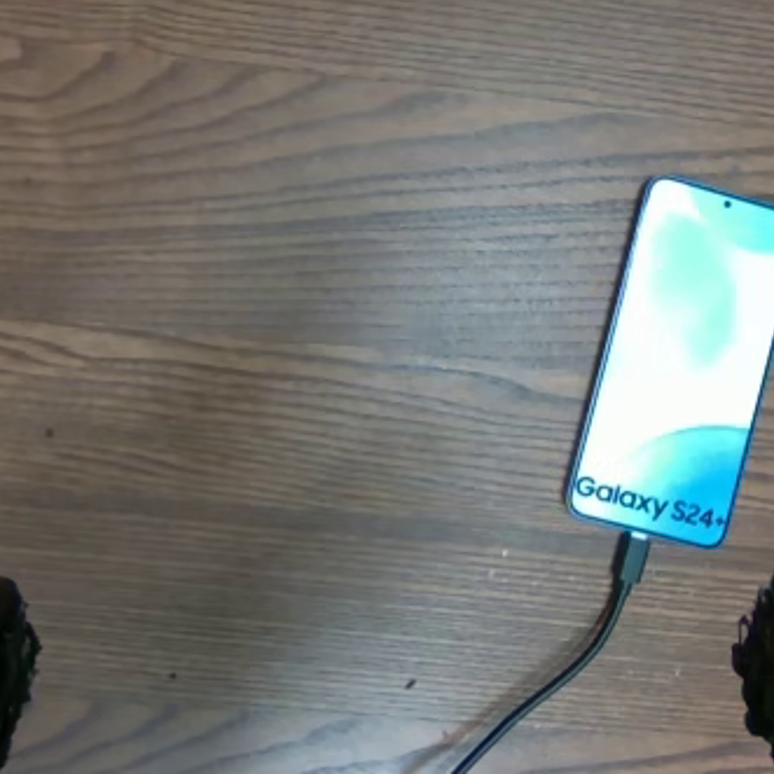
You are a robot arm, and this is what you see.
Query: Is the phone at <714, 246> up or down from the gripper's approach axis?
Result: The gripper should go down.
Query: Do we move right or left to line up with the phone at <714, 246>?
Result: Should be right.
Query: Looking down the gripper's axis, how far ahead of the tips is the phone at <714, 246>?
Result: 256 mm.
